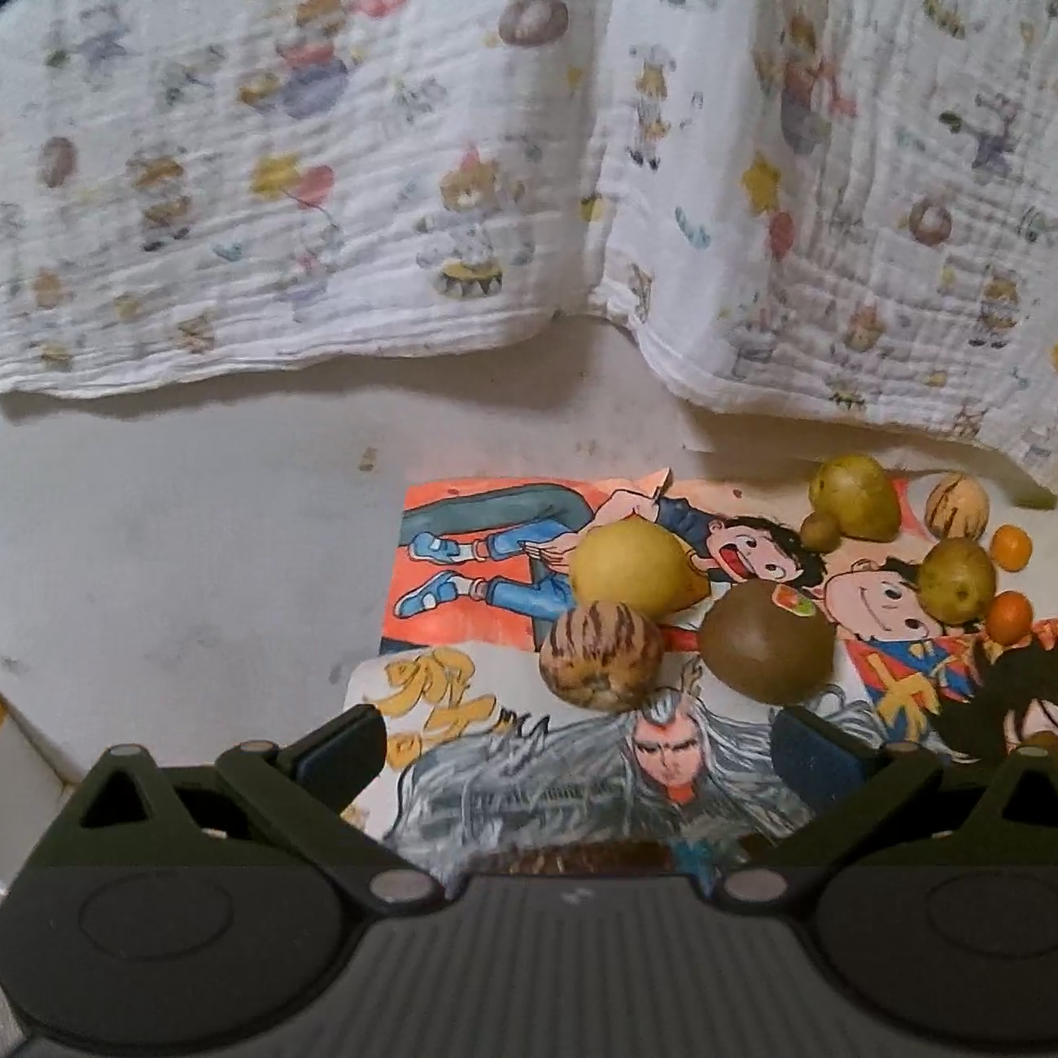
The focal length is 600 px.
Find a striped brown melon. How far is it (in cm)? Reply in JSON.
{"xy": [602, 656], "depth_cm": 24.2}
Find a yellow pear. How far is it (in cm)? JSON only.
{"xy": [631, 570], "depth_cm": 27.4}
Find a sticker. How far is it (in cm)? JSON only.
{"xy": [794, 600], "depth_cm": 26.1}
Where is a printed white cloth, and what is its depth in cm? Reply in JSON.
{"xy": [492, 204], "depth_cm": 26.3}
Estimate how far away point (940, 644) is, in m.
0.309
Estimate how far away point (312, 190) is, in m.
0.265
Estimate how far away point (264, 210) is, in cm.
26.6
